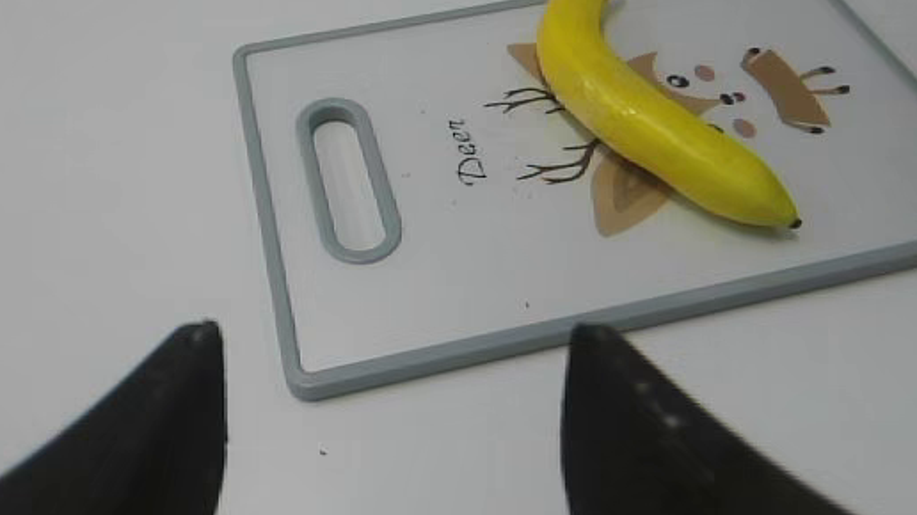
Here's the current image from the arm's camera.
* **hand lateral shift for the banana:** 11.3 cm to the right
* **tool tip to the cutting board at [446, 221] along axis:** 29.3 cm
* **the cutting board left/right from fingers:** 3.0 cm to the right
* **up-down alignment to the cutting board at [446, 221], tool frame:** 10.8 cm down
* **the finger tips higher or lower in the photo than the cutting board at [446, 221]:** lower
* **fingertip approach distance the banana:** 32.1 cm
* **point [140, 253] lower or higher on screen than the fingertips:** higher
